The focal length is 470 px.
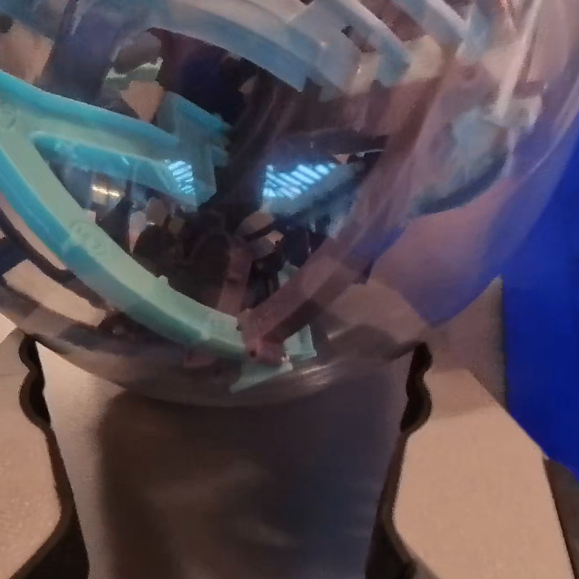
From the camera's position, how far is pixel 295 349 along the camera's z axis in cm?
9.1

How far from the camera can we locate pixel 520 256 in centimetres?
20.8

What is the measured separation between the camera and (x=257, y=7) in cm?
6.8

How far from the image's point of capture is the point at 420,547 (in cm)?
6.7

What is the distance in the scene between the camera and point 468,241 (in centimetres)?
8.6

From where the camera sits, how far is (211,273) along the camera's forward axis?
7.9cm

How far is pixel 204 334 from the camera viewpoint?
0.08 metres
